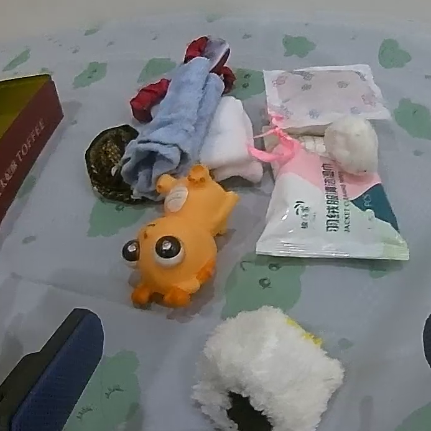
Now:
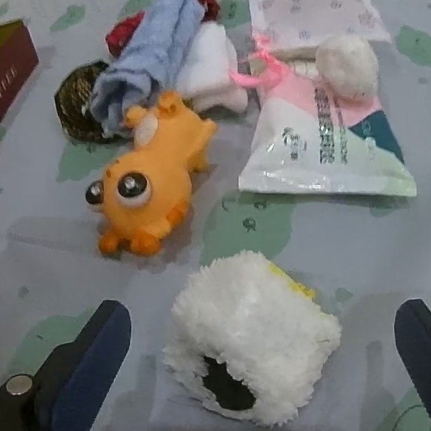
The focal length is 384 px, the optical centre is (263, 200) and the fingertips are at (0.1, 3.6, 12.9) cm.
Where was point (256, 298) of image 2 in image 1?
[276, 344]
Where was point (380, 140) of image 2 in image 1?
[379, 211]
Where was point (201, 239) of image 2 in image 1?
[223, 295]
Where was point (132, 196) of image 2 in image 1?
[167, 257]
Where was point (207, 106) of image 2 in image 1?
[226, 176]
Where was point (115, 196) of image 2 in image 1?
[152, 256]
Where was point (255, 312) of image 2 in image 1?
[275, 355]
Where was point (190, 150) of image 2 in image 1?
[215, 218]
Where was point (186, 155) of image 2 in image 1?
[212, 222]
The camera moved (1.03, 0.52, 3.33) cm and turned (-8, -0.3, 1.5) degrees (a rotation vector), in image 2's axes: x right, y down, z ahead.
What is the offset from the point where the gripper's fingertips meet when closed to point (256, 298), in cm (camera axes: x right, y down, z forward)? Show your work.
Same point in image 1: (276, 344)
Lens distortion: small
Corrected for the turn = (276, 344) rotated by (8, 0.3, -1.5) degrees = (280, 285)
Shift in x = 280 − 256 = 24 px
Pixels from centre = 280 − 263 = 17 px
Depth = (focal length × move right − pixels from centre × move ahead) / shift = (384 × 1.03 − 17 × 3.33) / 24 = (395.52 − 56.61) / 24 = 338.91 / 24 = 14.1 cm
Right of the camera = (x − centre x) × depth / focal length = (256 − 263) × 14.1 / 384 = -0.3 cm
Down from the camera = (y − centre y) × depth / focal length = (298 − 200) × 14.1 / 384 = 3.6 cm
From the fingertips = (right, down, depth) − fingertips = (-0.3, 3.6, 14.1) − (0.1, 3.6, 12.9) = (-0.4, 0.0, 1.2) cm
Is that point where the fingertips would close? maybe
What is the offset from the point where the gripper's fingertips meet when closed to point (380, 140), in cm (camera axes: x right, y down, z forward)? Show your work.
Same point in image 1: (379, 211)
Lens distortion: too large to triangulate
Estimated depth ≈ 21.0 cm
Right of the camera ≈ 6.7 cm
Down from the camera ≈ -3.4 cm
From the fingertips = (right, down, depth) − fingertips = (6.7, -3.4, 21.0) − (0.1, 3.6, 12.9) = (6.6, -7.0, 8.1) cm
Is that point where the fingertips would close? no
